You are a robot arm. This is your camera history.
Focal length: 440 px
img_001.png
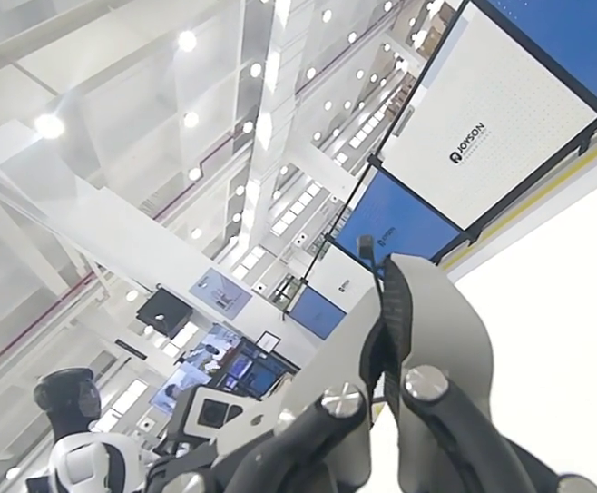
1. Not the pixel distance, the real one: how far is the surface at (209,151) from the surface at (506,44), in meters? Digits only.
5.66
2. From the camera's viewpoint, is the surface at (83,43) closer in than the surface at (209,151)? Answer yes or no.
Yes
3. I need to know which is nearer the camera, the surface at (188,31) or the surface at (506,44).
surface at (506,44)
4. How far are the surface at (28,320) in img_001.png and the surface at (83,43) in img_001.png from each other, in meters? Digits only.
3.84
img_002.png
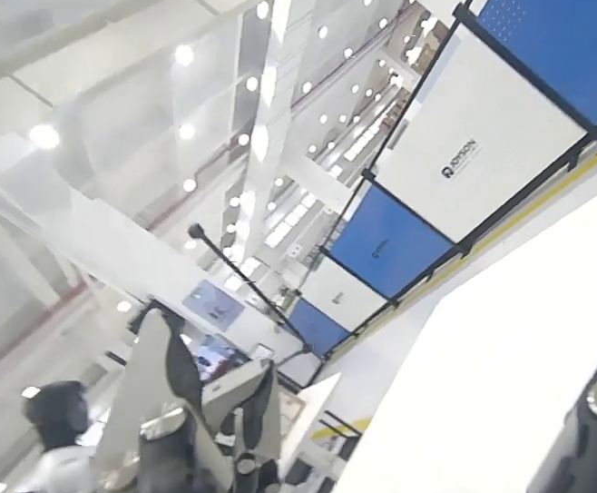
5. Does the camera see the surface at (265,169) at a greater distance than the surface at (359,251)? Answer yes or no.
Yes
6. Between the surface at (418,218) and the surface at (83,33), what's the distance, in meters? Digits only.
4.47
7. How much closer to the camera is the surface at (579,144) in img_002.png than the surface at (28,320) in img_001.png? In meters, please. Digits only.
4.58
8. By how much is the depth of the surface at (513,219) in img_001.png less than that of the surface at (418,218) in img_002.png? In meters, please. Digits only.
0.69
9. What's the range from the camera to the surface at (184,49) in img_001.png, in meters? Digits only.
6.20
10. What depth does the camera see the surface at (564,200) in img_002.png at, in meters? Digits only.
2.04
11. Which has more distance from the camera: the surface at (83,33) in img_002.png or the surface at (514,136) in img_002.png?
surface at (83,33) in img_002.png
